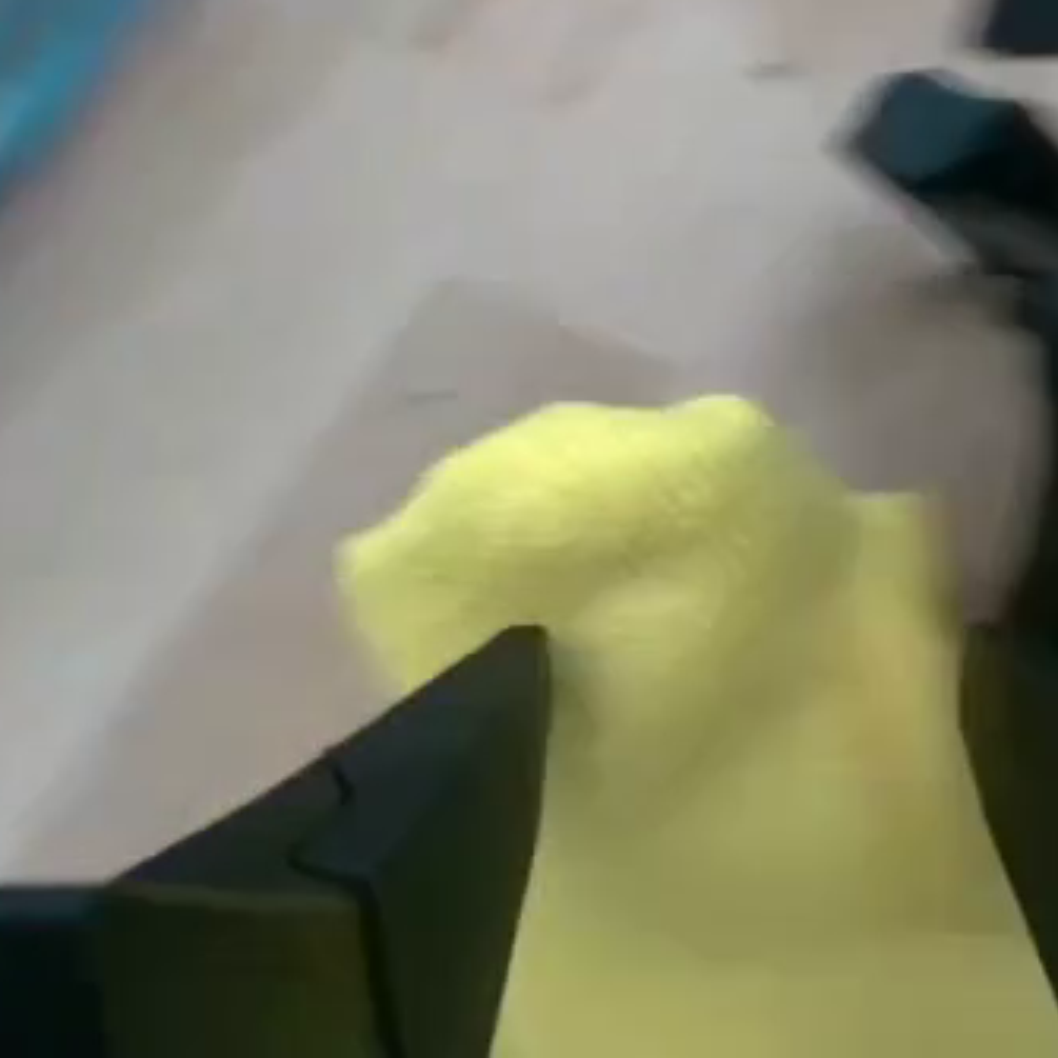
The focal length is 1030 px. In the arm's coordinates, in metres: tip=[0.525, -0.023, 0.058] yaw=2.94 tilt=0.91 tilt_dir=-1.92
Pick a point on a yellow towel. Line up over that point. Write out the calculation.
Yellow towel: pixel (709, 604)
Going straight down, the gripper lands at: (707, 757)
Gap right in the picture ~ -0.002 m
Gap up in the picture ~ 0.015 m
Picture right, in the arm's axes = (cos(yaw), sin(yaw)) = (cos(2.94), sin(2.94)) = (-0.980, 0.200)
Picture up, in the arm's axes = (-sin(yaw), cos(yaw)) = (-0.200, -0.980)
Move = gap right * picture right + gap up * picture up = -0.002 * (-0.980, 0.200) + 0.015 * (-0.200, -0.980) = (-0.001, -0.015) m
Target = tip + move = (0.525, -0.023) + (-0.001, -0.015) = (0.524, -0.038) m
Length of the move = sqrt((-0.001)**2 + (-0.015)**2) = 0.015 m
Lined up before the move (within 0.02 m)? 0.015 < 0.02, so yes
